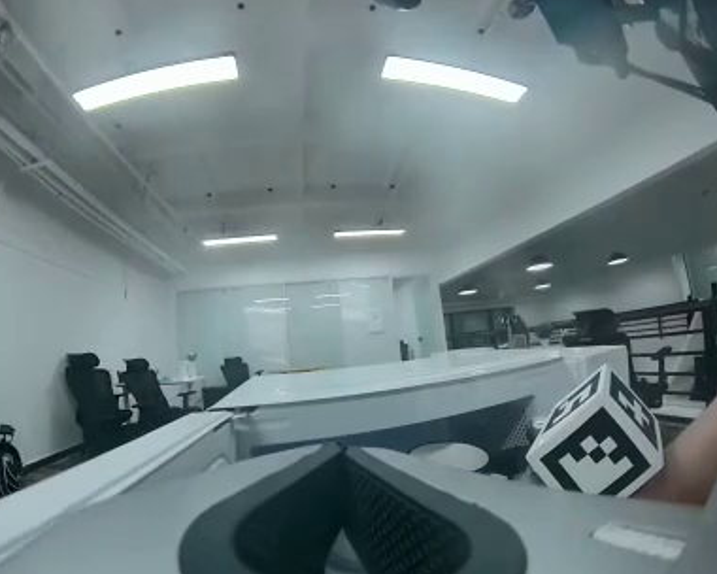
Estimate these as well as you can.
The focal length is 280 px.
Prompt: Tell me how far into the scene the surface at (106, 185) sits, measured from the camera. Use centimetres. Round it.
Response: 322cm

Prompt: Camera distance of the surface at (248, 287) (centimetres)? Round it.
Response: 546cm

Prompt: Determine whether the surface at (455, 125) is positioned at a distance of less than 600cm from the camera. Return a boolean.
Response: true

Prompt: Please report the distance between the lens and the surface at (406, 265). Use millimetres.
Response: 6192mm

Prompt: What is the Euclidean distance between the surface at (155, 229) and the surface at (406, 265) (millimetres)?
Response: 5140mm

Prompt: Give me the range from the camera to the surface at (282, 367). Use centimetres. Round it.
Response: 521cm

